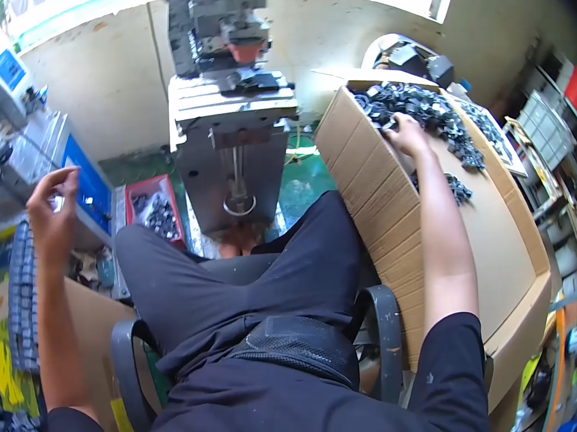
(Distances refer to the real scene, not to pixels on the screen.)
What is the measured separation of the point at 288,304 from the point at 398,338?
23.8 centimetres

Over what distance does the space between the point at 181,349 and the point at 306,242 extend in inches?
13.72

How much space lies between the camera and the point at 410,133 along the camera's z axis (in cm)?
46.5

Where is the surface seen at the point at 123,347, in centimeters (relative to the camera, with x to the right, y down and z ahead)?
(-29.6, 25.0, 35.9)

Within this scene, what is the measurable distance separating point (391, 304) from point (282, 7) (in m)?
1.227

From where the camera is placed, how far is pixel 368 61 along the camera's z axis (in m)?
1.244

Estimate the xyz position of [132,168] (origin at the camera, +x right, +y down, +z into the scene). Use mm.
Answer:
(-931, -304, 1329)

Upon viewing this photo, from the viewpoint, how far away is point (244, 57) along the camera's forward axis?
0.347 metres

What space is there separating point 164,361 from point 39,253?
314 mm

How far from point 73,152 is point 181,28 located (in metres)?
0.635

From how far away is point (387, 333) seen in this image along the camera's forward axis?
43.8 cm

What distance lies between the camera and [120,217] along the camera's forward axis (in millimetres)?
1080

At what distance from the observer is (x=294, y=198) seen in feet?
4.595

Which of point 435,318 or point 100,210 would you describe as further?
point 100,210

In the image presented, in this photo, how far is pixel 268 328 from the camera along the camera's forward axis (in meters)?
0.396

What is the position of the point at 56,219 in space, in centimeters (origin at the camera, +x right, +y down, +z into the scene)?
(-27.0, 0.2, 21.1)

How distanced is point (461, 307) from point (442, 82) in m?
1.288

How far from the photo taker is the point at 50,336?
0.613 feet

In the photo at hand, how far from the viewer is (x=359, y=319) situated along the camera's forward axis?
59.0 centimetres
